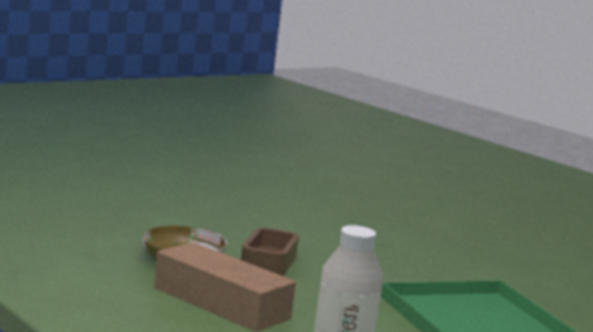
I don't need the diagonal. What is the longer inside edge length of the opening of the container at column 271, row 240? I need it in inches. 3.0 in
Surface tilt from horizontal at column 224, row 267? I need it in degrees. 1°
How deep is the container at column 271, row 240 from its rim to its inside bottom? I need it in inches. 0.8 in
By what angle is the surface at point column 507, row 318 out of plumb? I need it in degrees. 90°
